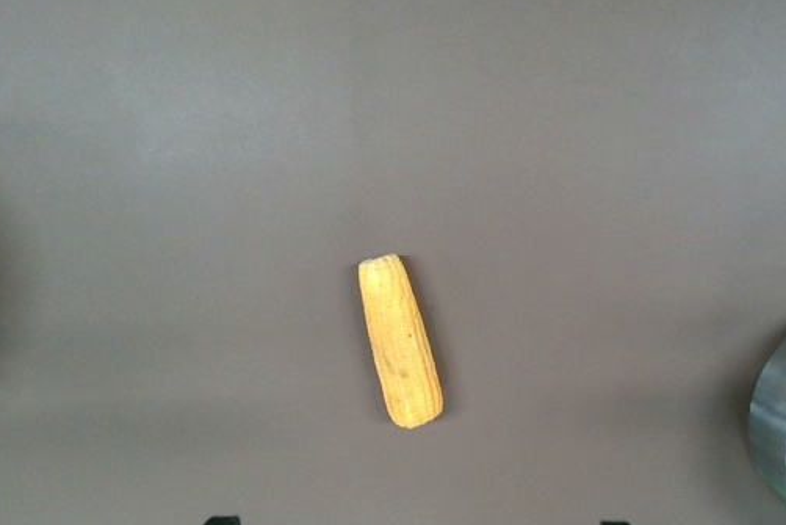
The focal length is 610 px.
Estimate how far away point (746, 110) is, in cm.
51.9
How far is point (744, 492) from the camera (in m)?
0.595
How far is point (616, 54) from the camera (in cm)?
51.1
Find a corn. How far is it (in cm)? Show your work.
Pixel: (401, 347)
Edges: (377, 259), (420, 424)
Size in pixels = √((420 - 377)² + (424 - 259)²) = 171 px
Real size ≈ 14.9 cm
Distance from the camera = focal length · real size / size in pixels = 610 · 14.9 / 171 = 53.2 cm
